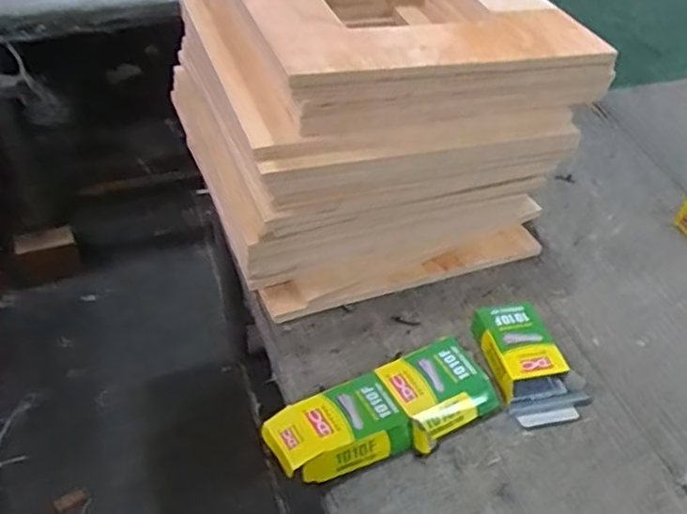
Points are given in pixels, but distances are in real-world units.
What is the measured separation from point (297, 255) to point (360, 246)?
0.087 meters

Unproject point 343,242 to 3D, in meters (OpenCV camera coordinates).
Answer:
(0.001, -0.018, 0.825)

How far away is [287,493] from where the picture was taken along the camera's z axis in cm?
121.3

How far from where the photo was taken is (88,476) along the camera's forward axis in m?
1.220

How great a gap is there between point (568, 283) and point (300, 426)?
0.446m

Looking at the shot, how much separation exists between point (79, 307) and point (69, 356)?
151mm

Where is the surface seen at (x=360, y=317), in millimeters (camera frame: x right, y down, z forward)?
(22, 77, 840)

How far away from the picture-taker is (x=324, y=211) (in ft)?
2.488

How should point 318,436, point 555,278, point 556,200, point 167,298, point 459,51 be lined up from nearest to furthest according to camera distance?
1. point 318,436
2. point 459,51
3. point 555,278
4. point 556,200
5. point 167,298

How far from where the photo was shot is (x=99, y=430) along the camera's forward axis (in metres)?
1.296

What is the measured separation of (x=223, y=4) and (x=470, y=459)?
0.675 meters

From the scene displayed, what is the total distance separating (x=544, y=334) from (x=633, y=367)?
0.123 meters

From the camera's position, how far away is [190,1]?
93.4 cm

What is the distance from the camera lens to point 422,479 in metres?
0.683

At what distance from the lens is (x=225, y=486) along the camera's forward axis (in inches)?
48.18

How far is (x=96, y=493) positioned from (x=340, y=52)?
0.924m

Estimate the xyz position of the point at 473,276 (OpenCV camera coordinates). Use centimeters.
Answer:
(17.8, 2.6, 90.1)

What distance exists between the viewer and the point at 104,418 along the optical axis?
1.316 m

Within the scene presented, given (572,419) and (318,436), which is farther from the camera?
(572,419)

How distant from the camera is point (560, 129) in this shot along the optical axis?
799 millimetres

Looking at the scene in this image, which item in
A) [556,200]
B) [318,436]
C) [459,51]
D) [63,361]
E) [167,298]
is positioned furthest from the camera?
[167,298]

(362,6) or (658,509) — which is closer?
(658,509)

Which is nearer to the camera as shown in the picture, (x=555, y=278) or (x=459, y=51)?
(x=459, y=51)
